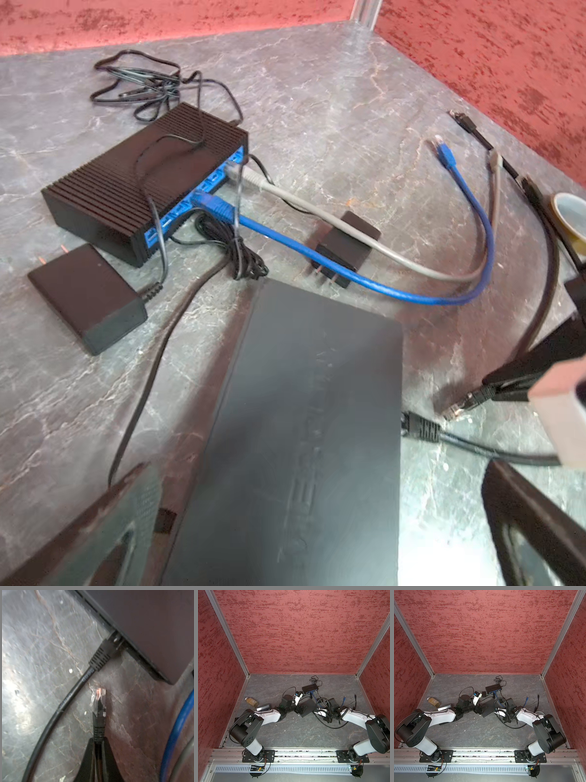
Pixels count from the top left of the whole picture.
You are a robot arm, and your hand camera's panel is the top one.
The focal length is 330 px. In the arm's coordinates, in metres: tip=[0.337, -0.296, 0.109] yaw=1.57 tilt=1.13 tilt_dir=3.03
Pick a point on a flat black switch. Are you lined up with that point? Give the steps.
Flat black switch: pixel (301, 406)
Going straight down, the gripper lands at: (279, 511)
Error right in the image ~ 0.008 m
Error up in the image ~ 0.046 m
Image right, in the arm's axes = (cos(yaw), sin(yaw)) = (cos(1.57), sin(1.57)) = (0.001, 1.000)
Image up, in the arm's axes = (-sin(yaw), cos(yaw)) = (-1.000, 0.001)
Move = error right * image right + error up * image up = 0.008 * (0.001, 1.000) + 0.046 * (-1.000, 0.001) = (-0.046, 0.008) m
New position = tip + move = (0.337, -0.296) + (-0.046, 0.008) = (0.291, -0.288) m
Length of the move = sqrt((-0.046)**2 + 0.008**2) = 0.047 m
Lined up (within 0.02 m)? 0.047 >= 0.02, so no
